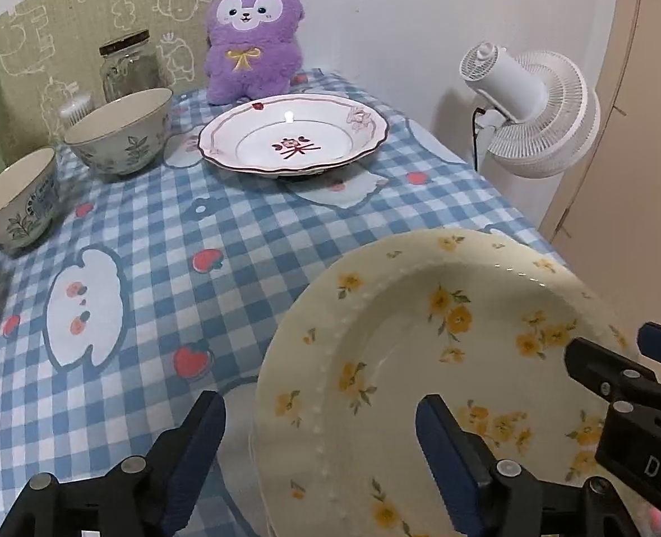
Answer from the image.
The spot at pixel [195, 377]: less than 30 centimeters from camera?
yes
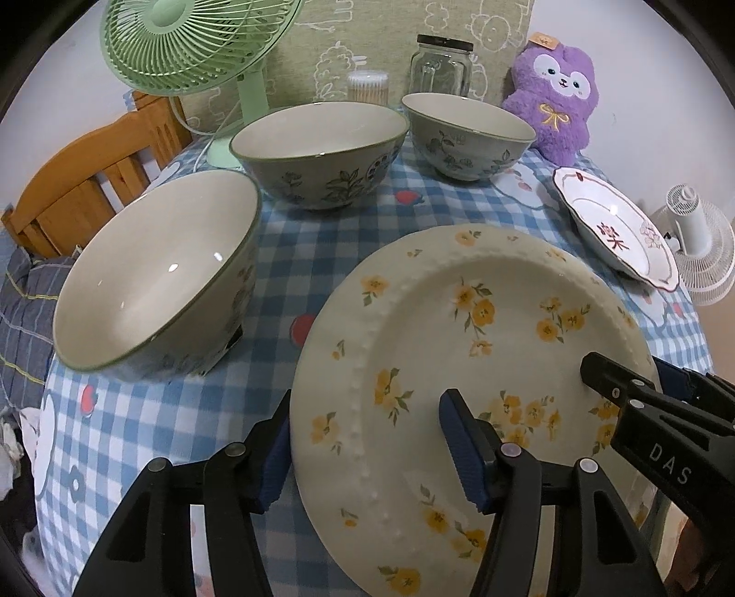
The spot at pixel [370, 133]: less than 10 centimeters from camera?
no
